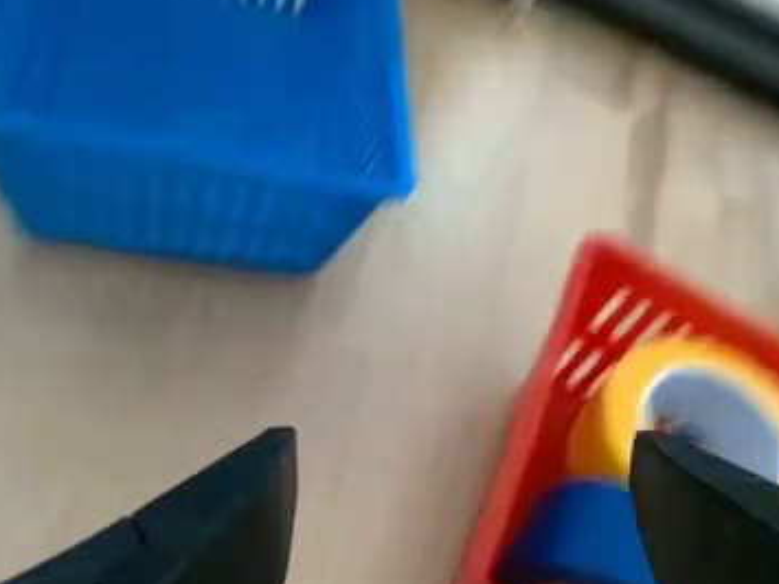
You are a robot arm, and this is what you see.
Q1. Where in the image do you see the blue basket, and how far from the camera (in cm)? If it isn't there, say missing.
A1. (181,99), 24.5 cm

